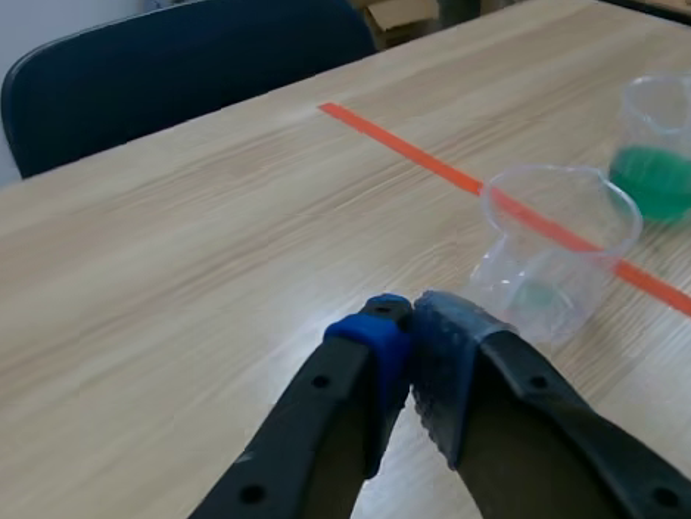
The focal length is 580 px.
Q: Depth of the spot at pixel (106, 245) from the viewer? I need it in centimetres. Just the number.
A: 45.4
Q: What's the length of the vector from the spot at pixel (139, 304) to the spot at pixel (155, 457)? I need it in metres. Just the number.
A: 0.125
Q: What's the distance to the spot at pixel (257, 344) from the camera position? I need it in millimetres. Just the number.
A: 378
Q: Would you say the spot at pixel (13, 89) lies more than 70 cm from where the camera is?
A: Nope
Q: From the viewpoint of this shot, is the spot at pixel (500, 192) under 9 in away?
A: Nope
